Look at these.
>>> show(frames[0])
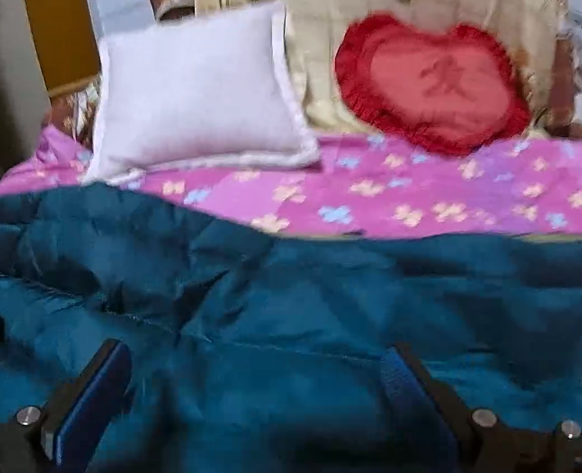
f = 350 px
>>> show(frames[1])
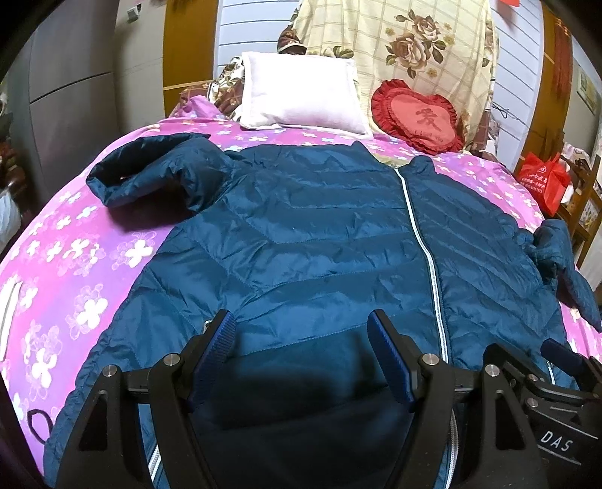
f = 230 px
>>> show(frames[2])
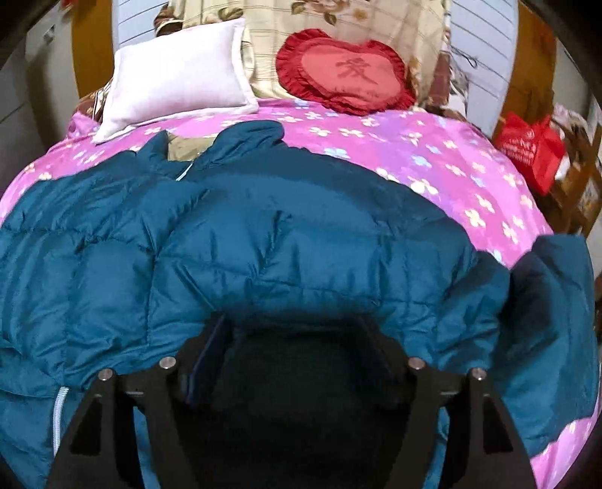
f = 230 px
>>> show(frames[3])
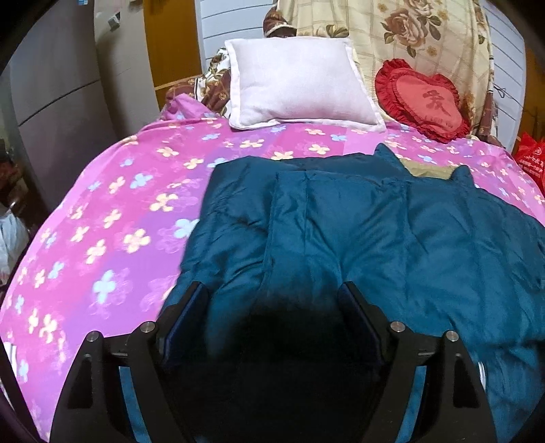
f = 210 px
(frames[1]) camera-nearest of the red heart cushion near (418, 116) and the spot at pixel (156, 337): The spot at pixel (156, 337).
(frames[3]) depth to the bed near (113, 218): 24.6 cm.
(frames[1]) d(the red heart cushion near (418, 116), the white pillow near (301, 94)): 50.9 cm.
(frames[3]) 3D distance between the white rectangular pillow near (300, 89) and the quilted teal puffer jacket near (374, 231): 46.5 cm.
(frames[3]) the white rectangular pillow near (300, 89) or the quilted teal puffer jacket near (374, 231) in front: The quilted teal puffer jacket.
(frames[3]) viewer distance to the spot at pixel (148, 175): 31.5 cm.
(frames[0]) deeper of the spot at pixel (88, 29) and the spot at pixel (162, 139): The spot at pixel (88, 29).
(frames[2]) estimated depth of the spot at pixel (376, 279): 11.0 cm.
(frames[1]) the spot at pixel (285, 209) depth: 24.6 cm.
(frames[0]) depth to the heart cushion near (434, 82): 62.4 cm.
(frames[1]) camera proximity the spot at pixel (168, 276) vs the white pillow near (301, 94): The spot at pixel (168, 276).
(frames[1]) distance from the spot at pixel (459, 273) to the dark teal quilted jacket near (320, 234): 15.7 cm.
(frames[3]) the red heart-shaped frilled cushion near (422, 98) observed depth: 50.7 cm.
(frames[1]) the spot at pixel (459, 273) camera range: 20.4 cm.
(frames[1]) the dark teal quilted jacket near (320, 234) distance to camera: 22.8 cm.
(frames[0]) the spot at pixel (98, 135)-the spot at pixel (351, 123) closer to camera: The spot at pixel (98, 135).
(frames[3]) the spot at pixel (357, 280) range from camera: 10.9 cm.
